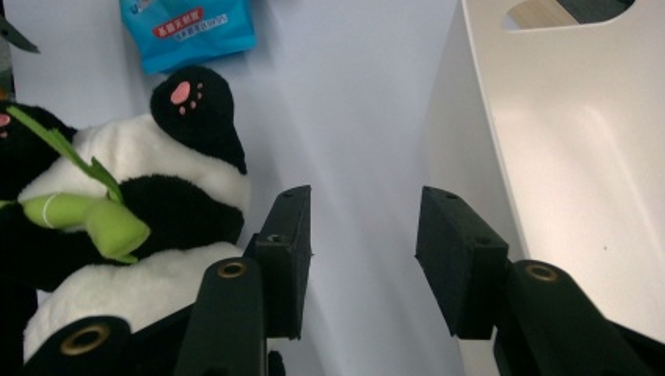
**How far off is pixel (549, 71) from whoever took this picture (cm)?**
27.0 cm or so.

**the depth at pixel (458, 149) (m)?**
The camera is 0.197 m from pixel (458, 149).

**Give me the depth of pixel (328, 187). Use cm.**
29.7 cm or so.

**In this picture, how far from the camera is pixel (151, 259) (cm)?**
The depth is 17.8 cm.

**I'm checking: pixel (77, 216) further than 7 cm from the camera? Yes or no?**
yes

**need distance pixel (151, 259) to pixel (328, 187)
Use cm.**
Just about 15.5 cm.

